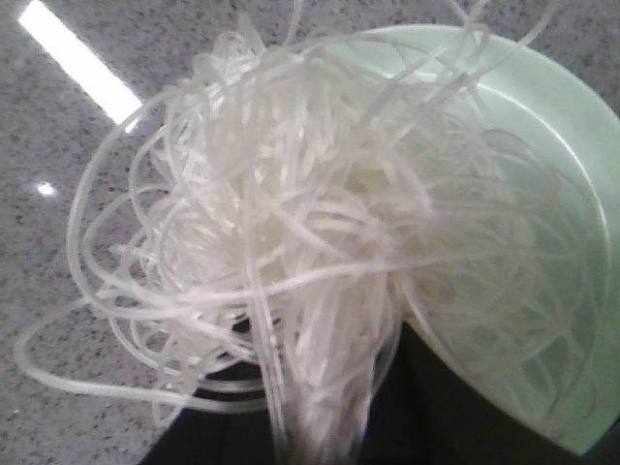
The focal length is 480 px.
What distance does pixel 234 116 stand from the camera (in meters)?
0.135

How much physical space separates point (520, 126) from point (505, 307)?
7.2 centimetres

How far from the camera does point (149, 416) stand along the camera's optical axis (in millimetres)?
229

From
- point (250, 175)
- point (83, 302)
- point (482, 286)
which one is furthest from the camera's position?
point (83, 302)

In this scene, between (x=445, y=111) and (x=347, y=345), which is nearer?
(x=347, y=345)

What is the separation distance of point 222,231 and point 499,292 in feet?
0.378

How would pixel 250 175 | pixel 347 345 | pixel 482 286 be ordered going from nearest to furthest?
pixel 347 345, pixel 250 175, pixel 482 286

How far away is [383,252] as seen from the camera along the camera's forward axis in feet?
0.344

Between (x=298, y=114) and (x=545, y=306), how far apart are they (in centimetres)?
12.7

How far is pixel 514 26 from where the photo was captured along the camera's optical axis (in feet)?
0.665

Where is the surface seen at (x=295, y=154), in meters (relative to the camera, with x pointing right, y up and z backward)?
(-0.003, 0.017, -0.121)

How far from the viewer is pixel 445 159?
17.6 cm

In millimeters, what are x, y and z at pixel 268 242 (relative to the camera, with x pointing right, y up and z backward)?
(-9, -5, -107)

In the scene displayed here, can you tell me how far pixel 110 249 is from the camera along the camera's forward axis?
0.246 m

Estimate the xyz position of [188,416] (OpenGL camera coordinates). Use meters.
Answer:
(-0.019, -0.031, -0.075)

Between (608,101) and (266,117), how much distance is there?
0.143m

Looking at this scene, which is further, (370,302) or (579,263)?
(579,263)

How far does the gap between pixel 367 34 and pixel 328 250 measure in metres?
0.136

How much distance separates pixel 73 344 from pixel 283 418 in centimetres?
20.5

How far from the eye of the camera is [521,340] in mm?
186

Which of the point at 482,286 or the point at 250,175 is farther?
the point at 482,286

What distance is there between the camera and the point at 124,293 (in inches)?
9.39

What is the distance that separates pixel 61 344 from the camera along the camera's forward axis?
0.249 m
